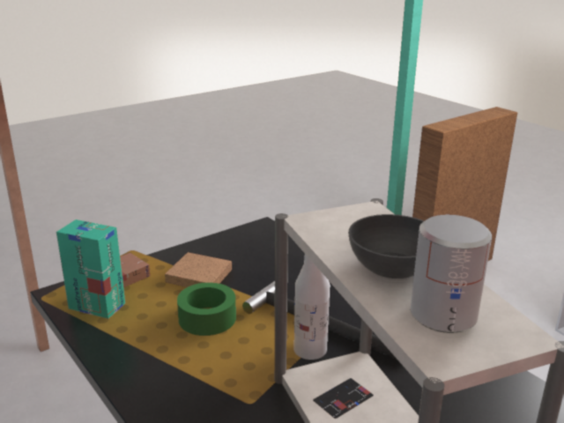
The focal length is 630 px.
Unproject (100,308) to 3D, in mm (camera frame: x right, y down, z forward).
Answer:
(-353, 190, 1219)

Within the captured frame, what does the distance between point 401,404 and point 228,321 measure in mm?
366

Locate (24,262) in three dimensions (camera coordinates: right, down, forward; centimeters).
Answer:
(-96.9, 19.0, 235.2)

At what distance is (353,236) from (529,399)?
1.565 ft

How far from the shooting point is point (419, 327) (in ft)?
2.245

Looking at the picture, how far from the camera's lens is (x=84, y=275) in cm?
119.9

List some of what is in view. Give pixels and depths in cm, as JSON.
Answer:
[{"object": "bottle", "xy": [311, 312], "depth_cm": 107.4}, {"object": "box", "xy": [91, 268], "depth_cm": 118.4}]

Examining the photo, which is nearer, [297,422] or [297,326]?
[297,422]

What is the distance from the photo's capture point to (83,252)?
1.175 metres

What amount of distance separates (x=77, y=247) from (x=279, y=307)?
0.431m

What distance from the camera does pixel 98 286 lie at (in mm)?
1197

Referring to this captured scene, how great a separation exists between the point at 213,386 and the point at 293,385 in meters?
0.135

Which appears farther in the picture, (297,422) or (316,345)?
(316,345)

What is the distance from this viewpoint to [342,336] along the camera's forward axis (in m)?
1.174

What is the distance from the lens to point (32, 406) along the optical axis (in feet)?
7.388

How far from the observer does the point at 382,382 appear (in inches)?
40.79

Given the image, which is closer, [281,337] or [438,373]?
[438,373]

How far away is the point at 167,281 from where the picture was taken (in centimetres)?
134.2
